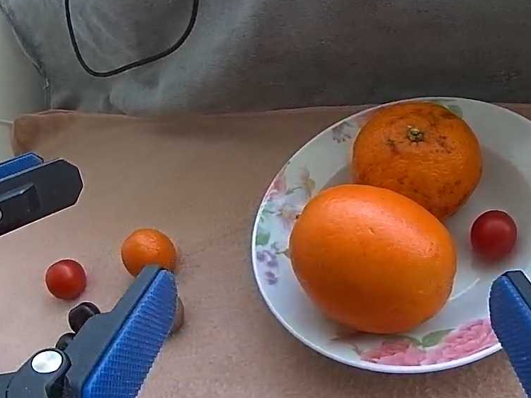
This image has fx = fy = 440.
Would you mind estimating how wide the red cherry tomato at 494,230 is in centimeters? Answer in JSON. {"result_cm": 2.6}
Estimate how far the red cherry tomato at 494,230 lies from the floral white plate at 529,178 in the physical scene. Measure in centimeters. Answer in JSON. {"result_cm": 4.3}
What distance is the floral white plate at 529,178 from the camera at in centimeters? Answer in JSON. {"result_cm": 22.6}
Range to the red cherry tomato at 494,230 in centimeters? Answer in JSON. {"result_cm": 20.7}
